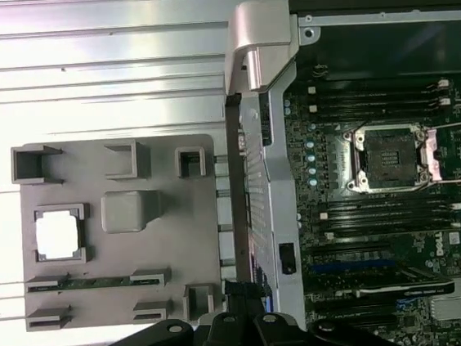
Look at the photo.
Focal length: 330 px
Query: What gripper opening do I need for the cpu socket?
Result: About 3.3 inches.
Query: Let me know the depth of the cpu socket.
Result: About 14.2 inches.
